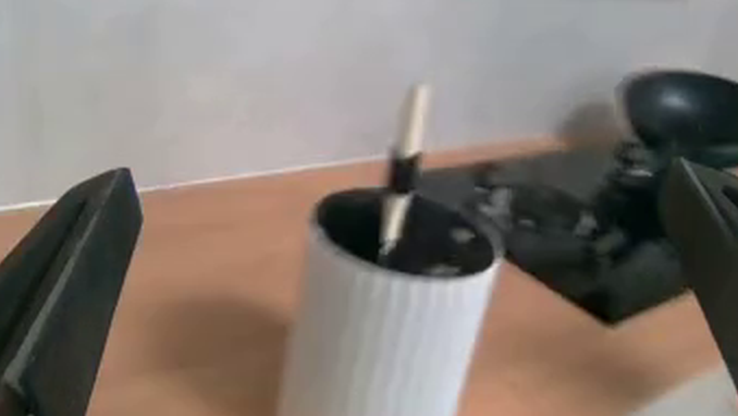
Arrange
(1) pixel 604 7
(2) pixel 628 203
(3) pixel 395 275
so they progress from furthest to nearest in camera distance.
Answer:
(1) pixel 604 7, (2) pixel 628 203, (3) pixel 395 275

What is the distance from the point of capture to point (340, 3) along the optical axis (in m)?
0.960

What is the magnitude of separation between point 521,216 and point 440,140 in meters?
0.258

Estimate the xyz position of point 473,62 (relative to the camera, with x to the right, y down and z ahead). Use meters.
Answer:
(0.170, -0.241, 1.176)

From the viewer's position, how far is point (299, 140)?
1.026m

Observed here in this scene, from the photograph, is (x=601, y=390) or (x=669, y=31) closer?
(x=601, y=390)

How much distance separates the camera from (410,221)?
0.497 metres

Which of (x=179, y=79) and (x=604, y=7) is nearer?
(x=179, y=79)

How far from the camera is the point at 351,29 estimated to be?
38.99 inches

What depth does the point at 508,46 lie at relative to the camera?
3.977 feet

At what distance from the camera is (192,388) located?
57.1 cm

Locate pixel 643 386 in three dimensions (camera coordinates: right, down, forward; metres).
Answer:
(0.272, 0.177, 0.708)

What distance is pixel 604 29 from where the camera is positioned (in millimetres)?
1363

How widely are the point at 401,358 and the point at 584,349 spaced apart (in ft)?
1.150

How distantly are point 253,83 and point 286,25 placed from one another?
0.087m

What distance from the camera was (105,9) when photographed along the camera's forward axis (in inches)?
30.35

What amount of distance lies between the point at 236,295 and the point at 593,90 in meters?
0.987

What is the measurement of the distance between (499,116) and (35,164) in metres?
0.794

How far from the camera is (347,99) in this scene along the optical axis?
1046 millimetres

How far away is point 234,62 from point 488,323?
451 millimetres

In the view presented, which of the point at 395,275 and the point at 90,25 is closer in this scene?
the point at 395,275

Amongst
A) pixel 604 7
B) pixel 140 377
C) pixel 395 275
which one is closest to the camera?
pixel 395 275

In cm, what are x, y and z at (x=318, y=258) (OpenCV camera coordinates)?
(-3.2, 3.1, 44.6)
